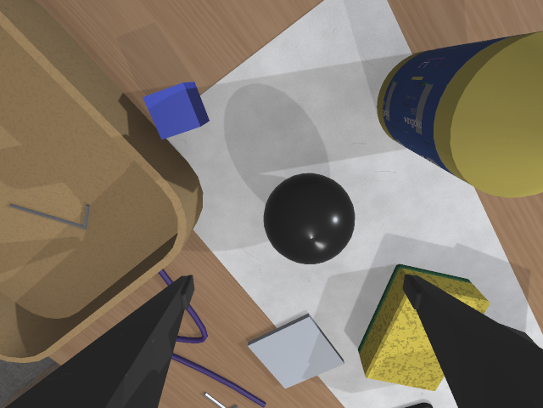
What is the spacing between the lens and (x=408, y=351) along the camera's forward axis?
0.278m

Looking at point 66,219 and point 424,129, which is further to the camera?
point 66,219

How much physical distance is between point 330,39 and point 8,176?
27.6cm

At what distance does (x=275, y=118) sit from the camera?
23.7cm

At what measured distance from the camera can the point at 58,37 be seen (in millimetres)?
203

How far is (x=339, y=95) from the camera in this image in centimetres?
22.9

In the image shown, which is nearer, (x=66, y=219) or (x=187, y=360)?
(x=66, y=219)

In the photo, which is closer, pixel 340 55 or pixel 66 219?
pixel 340 55

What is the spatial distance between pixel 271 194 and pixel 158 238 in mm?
119

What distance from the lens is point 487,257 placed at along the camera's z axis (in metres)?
0.277

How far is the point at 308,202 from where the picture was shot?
200 mm

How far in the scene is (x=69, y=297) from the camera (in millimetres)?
304

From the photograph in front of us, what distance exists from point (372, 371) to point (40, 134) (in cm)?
34.7

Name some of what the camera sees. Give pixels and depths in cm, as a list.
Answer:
- bottle [473, 111]: 12.2 cm
- ball [309, 218]: 19.8 cm
- tile [296, 351]: 31.9 cm
- sponge [404, 335]: 27.1 cm
- block [176, 110]: 20.8 cm
- bin [70, 178]: 25.6 cm

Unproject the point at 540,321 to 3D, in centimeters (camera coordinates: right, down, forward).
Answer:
(26.1, 11.4, 30.3)

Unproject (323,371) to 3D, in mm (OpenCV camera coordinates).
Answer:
(55, 176, 329)

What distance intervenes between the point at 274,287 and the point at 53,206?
0.677 feet

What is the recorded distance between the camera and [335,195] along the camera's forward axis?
0.676 ft
